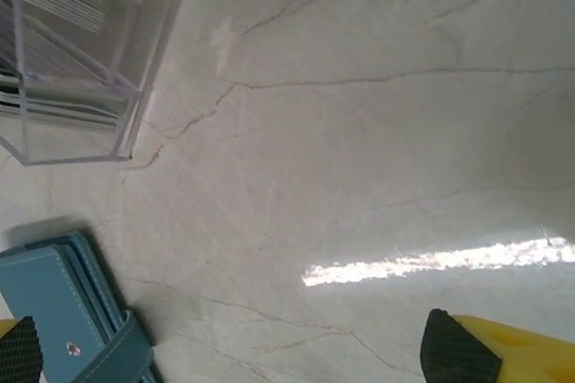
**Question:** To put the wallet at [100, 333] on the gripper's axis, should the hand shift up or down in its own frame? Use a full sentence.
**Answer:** In the gripper's own frame, pointing straight at the wallet at [100, 333] requires the gripper to move down.

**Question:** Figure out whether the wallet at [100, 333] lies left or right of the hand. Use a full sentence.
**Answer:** Compared with the jaws, the wallet at [100, 333] is off to the left.

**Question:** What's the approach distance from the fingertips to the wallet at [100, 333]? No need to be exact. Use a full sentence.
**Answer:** Projected onto the approach axis, the distance from the fingertips to the wallet at [100, 333] comes to 3 inches.

